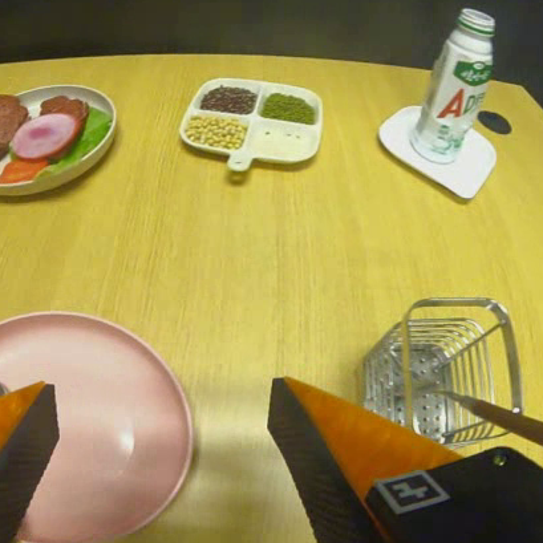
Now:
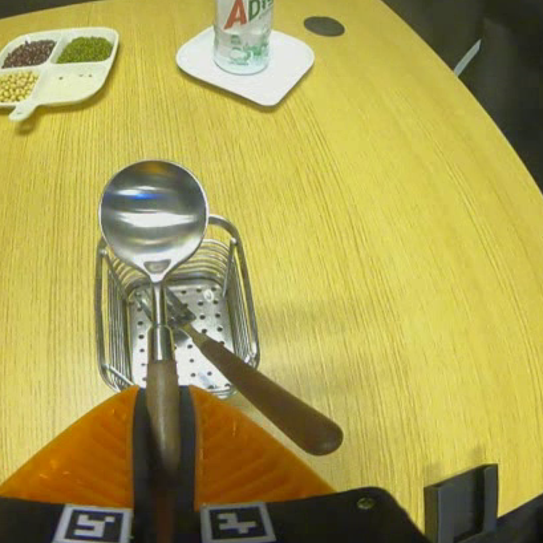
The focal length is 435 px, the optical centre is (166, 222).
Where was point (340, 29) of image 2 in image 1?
[507, 127]
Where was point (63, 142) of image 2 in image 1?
[278, 201]
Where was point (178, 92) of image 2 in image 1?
[383, 170]
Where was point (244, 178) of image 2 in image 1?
[448, 263]
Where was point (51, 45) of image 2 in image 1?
[251, 96]
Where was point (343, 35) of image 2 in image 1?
[510, 133]
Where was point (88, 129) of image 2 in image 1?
[302, 192]
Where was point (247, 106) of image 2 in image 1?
[445, 195]
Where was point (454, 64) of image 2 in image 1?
out of view
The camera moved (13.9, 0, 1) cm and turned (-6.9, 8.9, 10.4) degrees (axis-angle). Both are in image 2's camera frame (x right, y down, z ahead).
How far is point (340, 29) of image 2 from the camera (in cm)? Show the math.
In image 1: (507, 127)
Lens distortion: too large to triangulate
Estimated depth ≈ 49.4 cm
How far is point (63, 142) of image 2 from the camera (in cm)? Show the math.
In image 1: (278, 201)
Lens distortion: too large to triangulate
Estimated depth ≈ 41.6 cm
